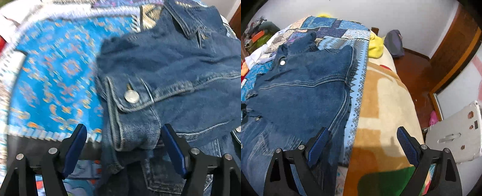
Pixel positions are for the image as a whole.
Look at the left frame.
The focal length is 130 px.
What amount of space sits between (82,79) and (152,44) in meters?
0.144

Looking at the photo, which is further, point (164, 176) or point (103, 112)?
point (103, 112)

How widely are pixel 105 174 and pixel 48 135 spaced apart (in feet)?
0.311

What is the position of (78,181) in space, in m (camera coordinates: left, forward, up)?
(0.063, 0.145, -0.123)

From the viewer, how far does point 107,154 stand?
5.35 inches

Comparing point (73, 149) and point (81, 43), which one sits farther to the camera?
point (81, 43)

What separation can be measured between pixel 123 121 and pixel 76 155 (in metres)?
0.060

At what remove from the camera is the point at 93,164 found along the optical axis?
16.5 cm

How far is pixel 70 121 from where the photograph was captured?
18.4 centimetres

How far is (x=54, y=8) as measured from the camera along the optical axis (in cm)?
25.5

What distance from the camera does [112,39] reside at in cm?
19.6

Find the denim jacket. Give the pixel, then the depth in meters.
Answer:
(194, 76), 0.162 meters

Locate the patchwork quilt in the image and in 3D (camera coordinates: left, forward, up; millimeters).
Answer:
(58,76), at (106, 194, 36)

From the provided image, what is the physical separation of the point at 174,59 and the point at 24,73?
0.840 ft

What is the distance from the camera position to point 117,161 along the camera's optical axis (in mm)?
124

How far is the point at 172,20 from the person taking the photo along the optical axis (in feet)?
0.678

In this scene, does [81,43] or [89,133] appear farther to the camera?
[81,43]

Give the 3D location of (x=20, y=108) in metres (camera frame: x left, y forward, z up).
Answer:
(0.139, 0.133, -0.015)

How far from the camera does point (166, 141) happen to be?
0.094 metres
